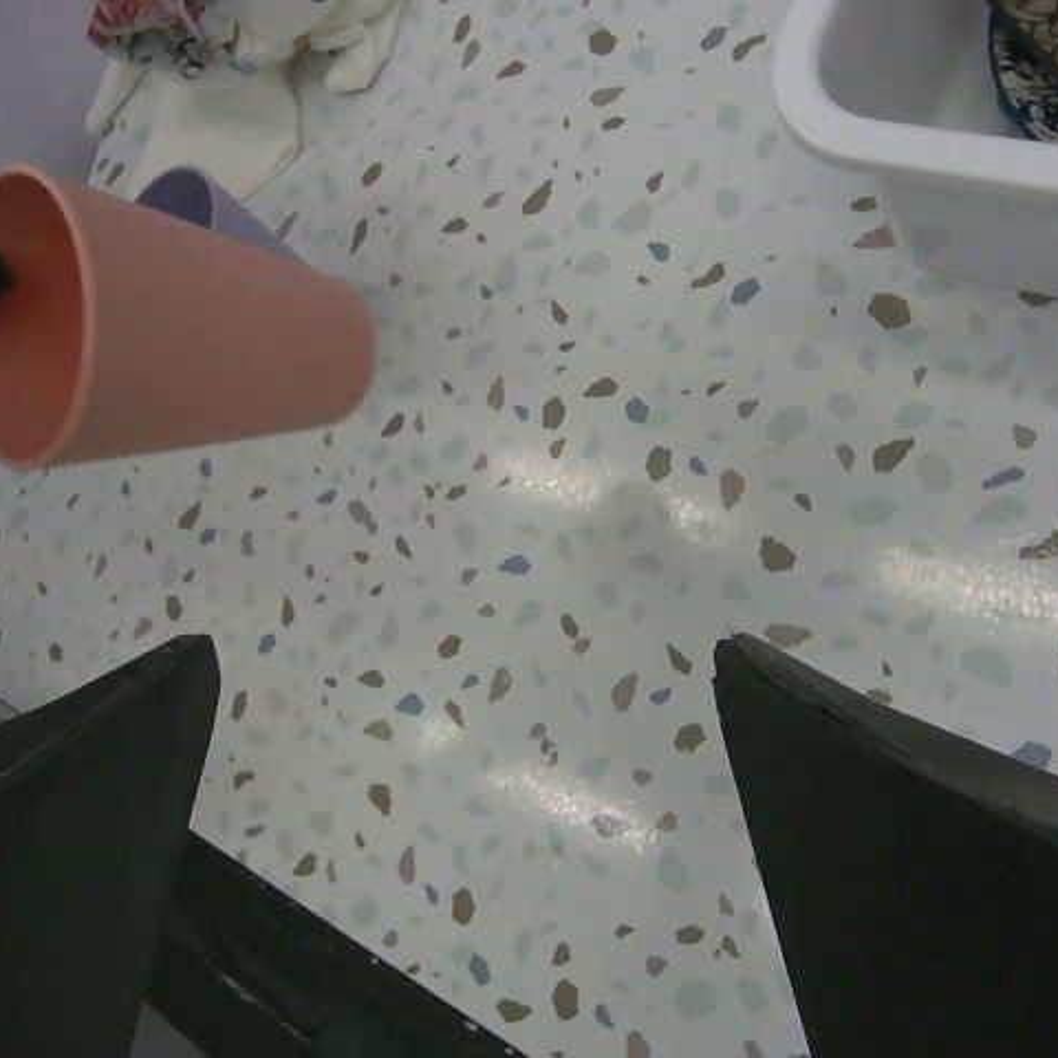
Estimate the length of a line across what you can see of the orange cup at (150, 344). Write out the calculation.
Actual size ≈ 7.7 cm
Edges: (112, 456), (192, 225)
Size in pixels = sqrt((192 - 112)^2 + (456 - 225)^2) = 244 px
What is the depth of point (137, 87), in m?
0.764
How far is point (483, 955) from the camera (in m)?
0.454
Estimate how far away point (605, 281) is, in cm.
48.9
